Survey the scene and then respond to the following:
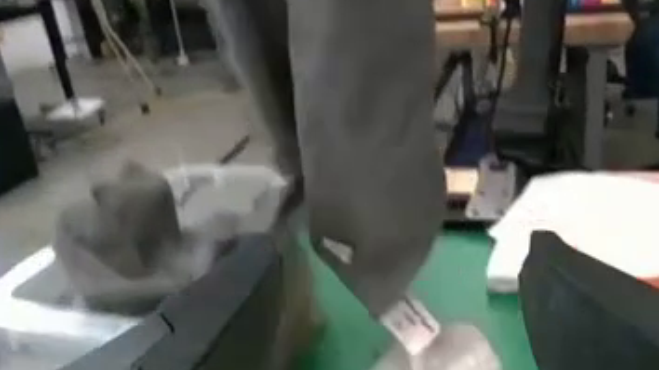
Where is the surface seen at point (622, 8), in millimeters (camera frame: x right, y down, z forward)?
(965, -582, 1927)

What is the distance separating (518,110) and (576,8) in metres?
1.55

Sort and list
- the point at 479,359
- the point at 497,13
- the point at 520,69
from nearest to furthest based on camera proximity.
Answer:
1. the point at 479,359
2. the point at 520,69
3. the point at 497,13

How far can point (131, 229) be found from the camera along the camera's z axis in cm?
51.8

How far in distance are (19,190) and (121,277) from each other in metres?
3.43

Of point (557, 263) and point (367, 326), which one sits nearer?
point (557, 263)

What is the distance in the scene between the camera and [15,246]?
2833 millimetres

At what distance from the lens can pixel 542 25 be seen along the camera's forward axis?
65.3 centimetres

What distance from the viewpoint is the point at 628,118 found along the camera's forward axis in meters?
3.15

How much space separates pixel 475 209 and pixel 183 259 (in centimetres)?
40.9

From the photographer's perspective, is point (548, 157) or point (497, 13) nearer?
point (548, 157)

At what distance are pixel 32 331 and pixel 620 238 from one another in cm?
51.7

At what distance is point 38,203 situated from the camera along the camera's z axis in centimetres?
328.2

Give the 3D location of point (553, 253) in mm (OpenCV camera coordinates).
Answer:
(35, 11, 92)

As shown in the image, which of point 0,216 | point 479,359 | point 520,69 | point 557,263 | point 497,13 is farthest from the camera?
point 0,216

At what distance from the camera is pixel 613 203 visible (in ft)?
2.02

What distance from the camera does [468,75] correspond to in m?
3.02

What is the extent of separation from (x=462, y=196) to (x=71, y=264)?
50.5cm

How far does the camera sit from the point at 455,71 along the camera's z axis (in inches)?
117.81

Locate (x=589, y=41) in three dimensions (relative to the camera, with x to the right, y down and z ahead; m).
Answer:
(0.802, -0.443, 1.818)

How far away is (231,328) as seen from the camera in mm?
73

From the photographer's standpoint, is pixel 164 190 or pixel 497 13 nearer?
pixel 164 190

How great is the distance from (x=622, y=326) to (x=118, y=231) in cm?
49.0
